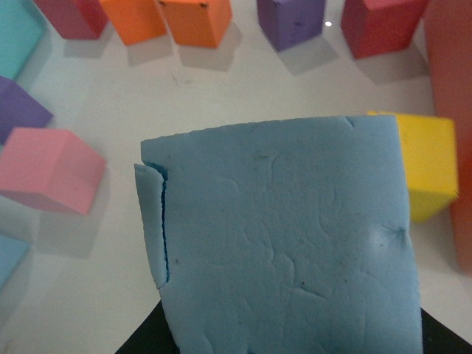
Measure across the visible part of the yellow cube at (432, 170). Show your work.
Actual size ≈ 7.0 cm
Endpoints: (409, 114), (446, 205)
Size in the image = √((446 - 409)² + (205 - 114)²) = 98 px
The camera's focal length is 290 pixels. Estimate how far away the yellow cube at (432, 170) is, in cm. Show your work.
Depth = focal length · actual size / size in the image = 290 · 7.0 / 98 = 20.7 cm
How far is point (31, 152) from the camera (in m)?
0.257
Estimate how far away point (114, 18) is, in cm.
36.0
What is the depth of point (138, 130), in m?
0.334
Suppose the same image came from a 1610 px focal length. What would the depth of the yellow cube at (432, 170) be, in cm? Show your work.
Depth = focal length · actual size / size in the image = 1610 · 7.0 / 98 = 115.0 cm
